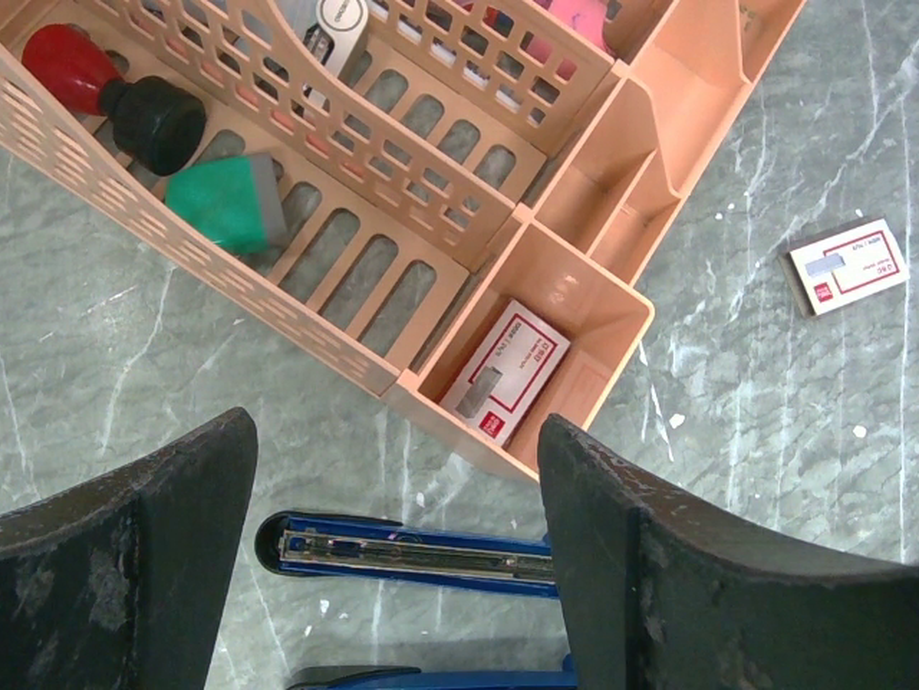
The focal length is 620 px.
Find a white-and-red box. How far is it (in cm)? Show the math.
Pixel: (509, 370)
Opposite edges: (475, 351), (536, 394)
Apparent size = sqrt((536 - 475)^2 + (394 - 351)^2) = 75 px
Physical size ≈ 3.7 cm
Distance = focal length * physical size / apparent size = 620 * 3.7 / 75 = 30.6 cm
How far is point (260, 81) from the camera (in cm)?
29.2
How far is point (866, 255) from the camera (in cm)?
35.4
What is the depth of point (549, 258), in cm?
25.7
